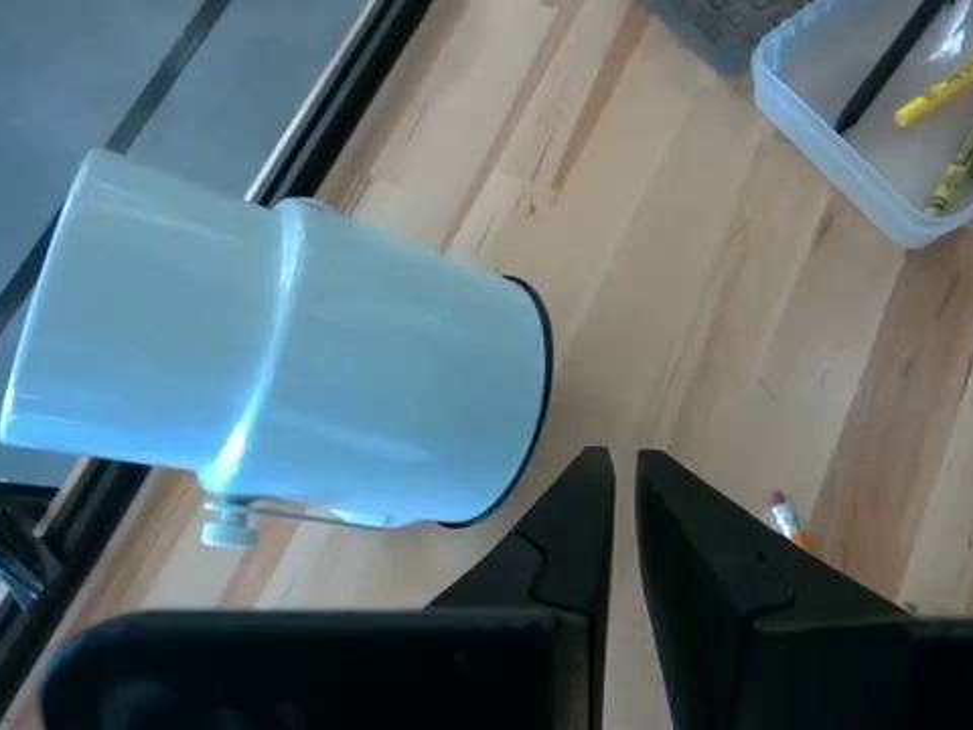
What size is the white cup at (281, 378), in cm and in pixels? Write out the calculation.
True size ~ 14.9 cm
Edge pixels: (33, 291), (523, 464)
Size in the image = sqrt((523 - 33)**2 + (464 - 291)**2) = 520 px
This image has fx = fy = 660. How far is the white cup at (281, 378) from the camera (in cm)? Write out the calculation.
Depth = focal length * true size / size in the image = 660 * 14.9 / 520 = 18.9 cm
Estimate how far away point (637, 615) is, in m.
0.292
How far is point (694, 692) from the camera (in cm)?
8.0
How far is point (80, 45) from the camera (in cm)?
191.1
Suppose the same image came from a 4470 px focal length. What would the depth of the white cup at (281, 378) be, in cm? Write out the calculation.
Depth = focal length * true size / size in the image = 4470 * 14.9 / 520 = 128.1 cm
